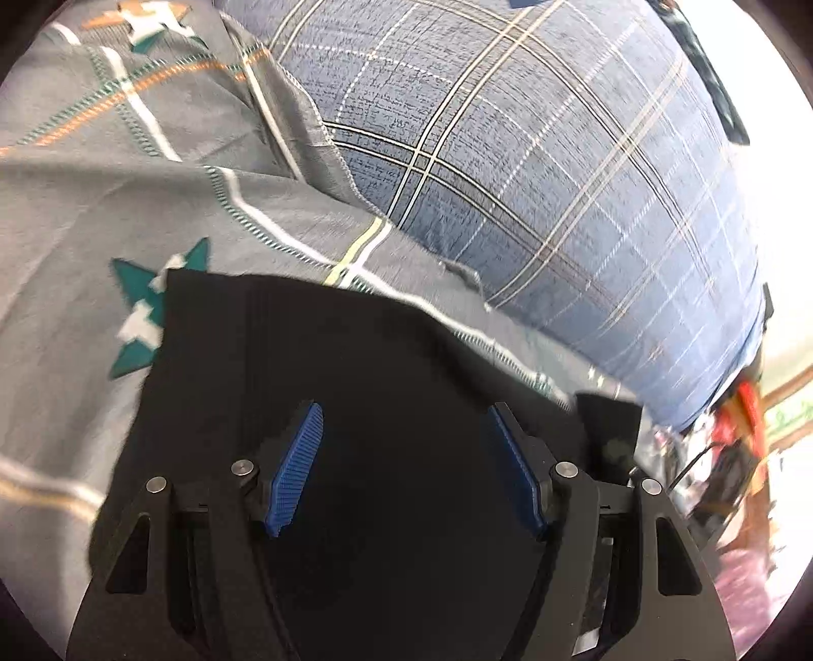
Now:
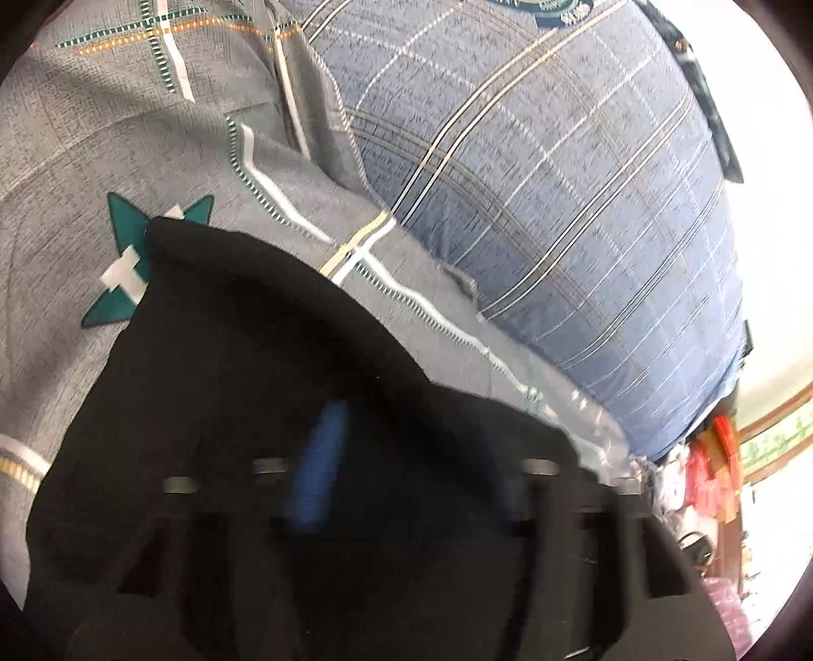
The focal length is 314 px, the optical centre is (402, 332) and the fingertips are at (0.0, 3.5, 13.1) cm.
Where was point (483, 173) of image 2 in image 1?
[472, 168]
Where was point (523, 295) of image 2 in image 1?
[527, 282]
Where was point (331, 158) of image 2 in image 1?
[320, 172]
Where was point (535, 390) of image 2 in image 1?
[544, 376]
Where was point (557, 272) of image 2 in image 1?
[559, 256]
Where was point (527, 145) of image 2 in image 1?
[514, 133]
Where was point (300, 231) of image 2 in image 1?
[296, 255]
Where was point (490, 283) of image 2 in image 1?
[493, 273]
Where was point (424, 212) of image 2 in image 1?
[418, 213]
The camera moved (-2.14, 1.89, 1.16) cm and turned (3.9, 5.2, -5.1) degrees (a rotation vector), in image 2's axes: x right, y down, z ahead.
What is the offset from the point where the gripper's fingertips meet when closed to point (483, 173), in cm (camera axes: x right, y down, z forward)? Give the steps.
In image 1: (472, 168)
Lens distortion: large, but it has little effect on this depth
Corrected for the turn = (472, 168) rotated by (-3.9, -5.2, 5.1) degrees = (454, 202)
Parallax in x = 454 - 483 = -29 px
Pixels from centre = 454 - 402 = 52 px
Depth = (focal length · move right - pixels from centre · move ahead) / parallax = (314 · (-2.14) - 52 · 1.16) / (-29) = (-671.96 - 60.32) / (-29) = -732.28 / (-29) = 25.3 cm
Right of the camera ≈ 7.3 cm
Down from the camera ≈ -14.5 cm
From the fingertips = (right, down, depth) - fingertips = (7.3, -14.5, 25.3) - (0.0, 3.5, 13.1) = (7.3, -18.0, 12.2) cm
Between the fingers? no
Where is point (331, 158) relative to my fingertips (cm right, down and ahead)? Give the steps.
In image 1: (320, 172)
Lens distortion: too large to triangulate
Depth by eye ≈ 22.9 cm
Right of the camera ≈ -6.0 cm
Down from the camera ≈ -14.6 cm
From the fingertips = (right, down, depth) - fingertips = (-6.0, -14.6, 22.9) - (0.0, 3.5, 13.1) = (-6.0, -18.1, 9.8) cm
Between the fingers? no
